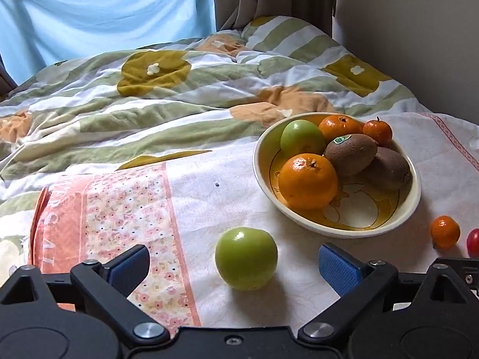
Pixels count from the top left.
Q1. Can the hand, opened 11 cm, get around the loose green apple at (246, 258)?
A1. Yes.

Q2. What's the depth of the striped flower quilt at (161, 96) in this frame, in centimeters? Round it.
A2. Approximately 82 cm.

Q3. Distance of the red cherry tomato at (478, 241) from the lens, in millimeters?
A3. Approximately 232 mm.

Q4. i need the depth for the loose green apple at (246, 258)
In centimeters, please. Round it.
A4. Approximately 22 cm.

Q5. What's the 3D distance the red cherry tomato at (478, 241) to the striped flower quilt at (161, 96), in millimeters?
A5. Approximately 831 mm.

